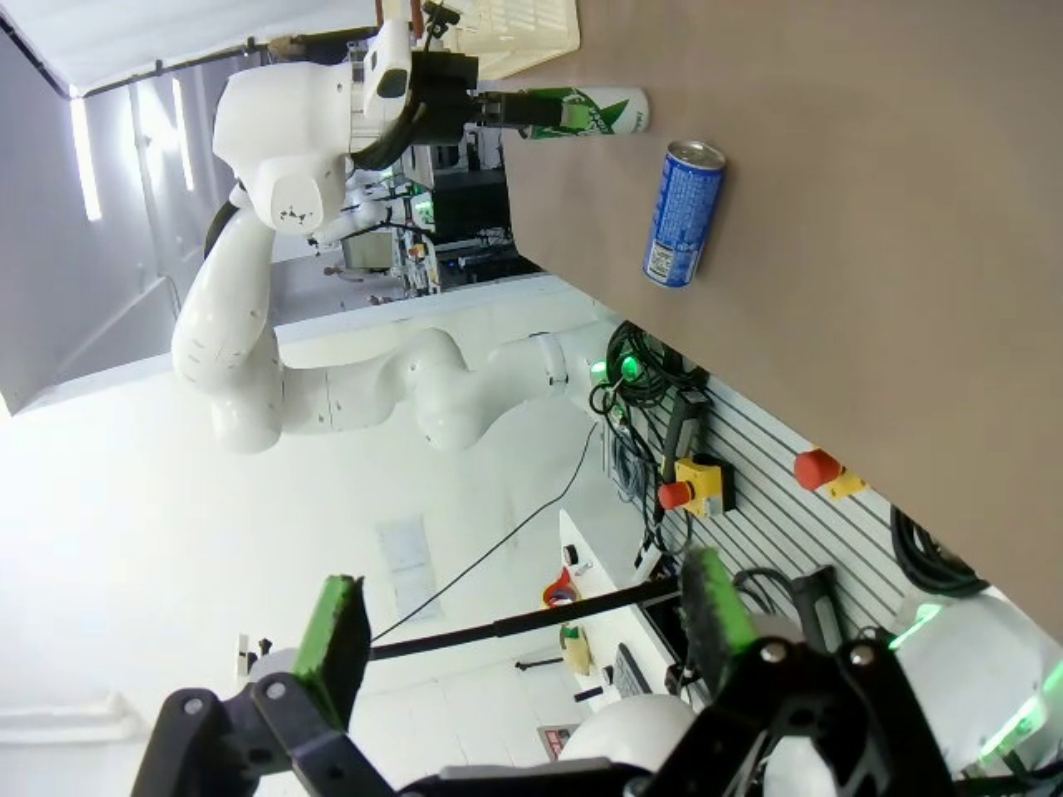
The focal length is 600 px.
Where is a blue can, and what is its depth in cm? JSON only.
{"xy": [691, 181], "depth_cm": 46.4}
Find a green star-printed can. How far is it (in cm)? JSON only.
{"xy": [595, 112], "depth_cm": 53.9}
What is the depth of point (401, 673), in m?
2.57
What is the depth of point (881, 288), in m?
0.35
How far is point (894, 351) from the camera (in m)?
0.35
